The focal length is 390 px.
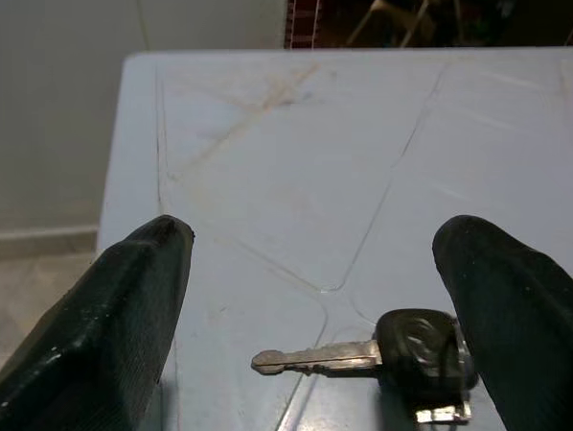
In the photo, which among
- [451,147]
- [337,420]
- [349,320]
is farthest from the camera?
[451,147]

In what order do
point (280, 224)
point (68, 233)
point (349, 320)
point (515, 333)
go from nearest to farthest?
point (515, 333) → point (349, 320) → point (280, 224) → point (68, 233)

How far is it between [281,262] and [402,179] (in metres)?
0.099

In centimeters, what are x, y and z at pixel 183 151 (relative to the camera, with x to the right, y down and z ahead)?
(-6.2, -3.9, 23.6)

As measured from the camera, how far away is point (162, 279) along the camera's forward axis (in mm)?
79

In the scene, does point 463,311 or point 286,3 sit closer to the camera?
point 463,311

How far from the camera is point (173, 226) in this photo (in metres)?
0.094

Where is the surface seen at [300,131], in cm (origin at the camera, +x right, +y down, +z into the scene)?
(0.9, -5.7, 26.5)

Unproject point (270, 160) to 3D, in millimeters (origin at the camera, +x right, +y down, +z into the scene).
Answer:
(-10, -33, 235)

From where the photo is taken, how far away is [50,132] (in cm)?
85.7

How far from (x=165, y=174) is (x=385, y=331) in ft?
0.475

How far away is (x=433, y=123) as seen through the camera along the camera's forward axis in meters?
0.287

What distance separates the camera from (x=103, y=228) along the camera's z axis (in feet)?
0.599

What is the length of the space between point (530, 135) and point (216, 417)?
0.935ft

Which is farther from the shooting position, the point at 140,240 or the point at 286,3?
the point at 286,3

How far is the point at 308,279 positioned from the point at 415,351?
0.053 m

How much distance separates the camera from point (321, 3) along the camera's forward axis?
0.790 meters

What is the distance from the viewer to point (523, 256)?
0.247ft

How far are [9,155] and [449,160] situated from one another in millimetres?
951

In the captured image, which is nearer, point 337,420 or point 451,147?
point 337,420

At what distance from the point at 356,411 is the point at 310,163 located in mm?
144

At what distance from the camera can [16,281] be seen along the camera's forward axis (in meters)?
0.975

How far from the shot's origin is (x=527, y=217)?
0.693ft
